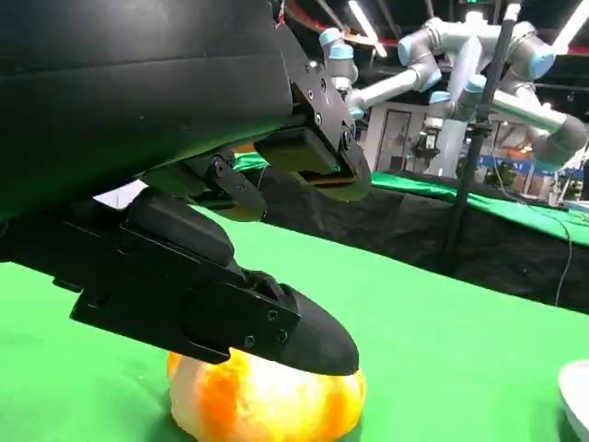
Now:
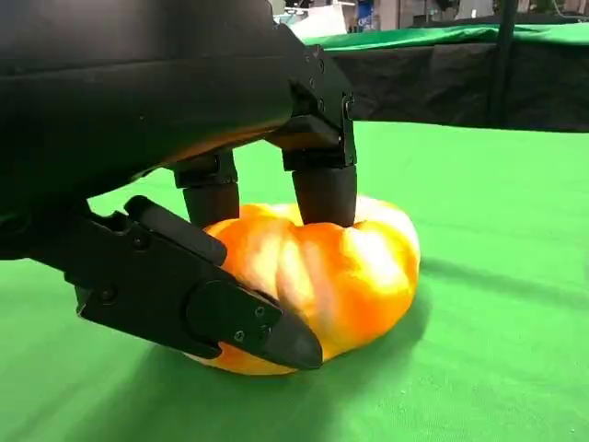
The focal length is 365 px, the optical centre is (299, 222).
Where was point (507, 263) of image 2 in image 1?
[432, 389]
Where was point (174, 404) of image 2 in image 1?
out of view
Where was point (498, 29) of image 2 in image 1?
[455, 194]
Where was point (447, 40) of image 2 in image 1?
[416, 192]
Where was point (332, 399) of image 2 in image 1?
out of view
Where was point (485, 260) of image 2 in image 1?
[416, 383]
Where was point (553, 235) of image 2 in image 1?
[471, 374]
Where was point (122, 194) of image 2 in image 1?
hidden
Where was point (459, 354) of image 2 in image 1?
out of view
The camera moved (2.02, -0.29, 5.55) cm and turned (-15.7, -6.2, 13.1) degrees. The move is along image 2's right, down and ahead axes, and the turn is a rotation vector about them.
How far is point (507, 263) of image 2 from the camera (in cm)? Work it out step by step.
Same point in image 1: (432, 389)
Lens distortion: small
Without the rotation = (432, 389) rotated by (15.7, 6.2, -13.1) degrees = (490, 248)
Parallax in x = 490 - 507 = -17 px
Pixels from centre = 490 - 299 = 191 px
Depth = (focal length * move right - pixels from centre * move ahead) / parallax = (365 * 2.02 - 191 * 5.55) / (-17) = (737.3 - 1060.05) / (-17) = -322.75 / (-17) = 19.0 cm
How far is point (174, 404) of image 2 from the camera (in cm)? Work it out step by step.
Same point in image 1: out of view, so can't triangulate
Estimated depth ~ 13.0 cm
